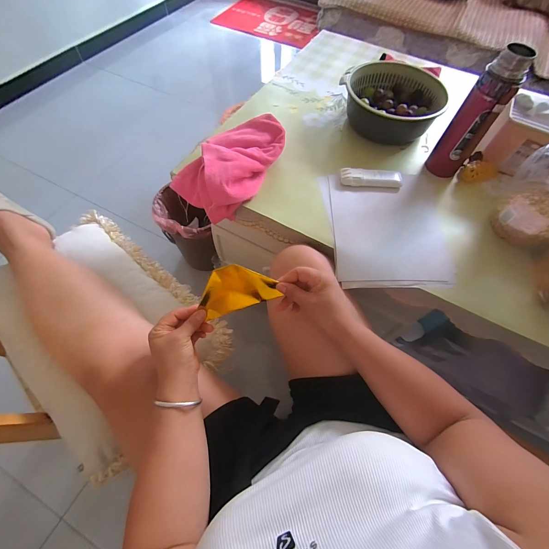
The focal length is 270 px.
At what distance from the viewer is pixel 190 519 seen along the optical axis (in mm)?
323

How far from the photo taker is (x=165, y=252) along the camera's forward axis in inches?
48.13

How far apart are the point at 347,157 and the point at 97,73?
2.008 meters

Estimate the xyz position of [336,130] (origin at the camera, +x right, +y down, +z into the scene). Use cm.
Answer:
(14.9, -34.7, 66.3)

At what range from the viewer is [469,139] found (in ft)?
1.689

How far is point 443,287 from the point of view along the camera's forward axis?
465 mm

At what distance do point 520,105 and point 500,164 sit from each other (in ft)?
0.370

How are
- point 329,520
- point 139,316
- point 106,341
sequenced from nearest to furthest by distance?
1. point 329,520
2. point 106,341
3. point 139,316

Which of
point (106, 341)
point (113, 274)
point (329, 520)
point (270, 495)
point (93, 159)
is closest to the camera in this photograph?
point (329, 520)

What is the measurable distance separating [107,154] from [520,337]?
180.9 cm

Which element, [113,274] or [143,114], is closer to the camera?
[113,274]

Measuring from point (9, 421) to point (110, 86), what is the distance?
78.56 inches

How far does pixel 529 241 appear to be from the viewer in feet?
1.545

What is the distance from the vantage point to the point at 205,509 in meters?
0.343

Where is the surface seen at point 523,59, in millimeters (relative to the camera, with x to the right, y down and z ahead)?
(381, -328, 420)

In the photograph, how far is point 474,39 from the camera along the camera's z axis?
103.6 centimetres

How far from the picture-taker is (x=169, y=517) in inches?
12.48

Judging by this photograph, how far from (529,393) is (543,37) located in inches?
54.21

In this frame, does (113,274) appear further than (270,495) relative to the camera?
Yes

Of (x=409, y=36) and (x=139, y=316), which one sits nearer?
(x=139, y=316)

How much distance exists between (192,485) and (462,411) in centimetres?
35.6

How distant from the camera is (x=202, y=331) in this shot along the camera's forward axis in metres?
0.442

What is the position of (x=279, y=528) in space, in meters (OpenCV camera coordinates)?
(0.004, 0.223, 0.235)
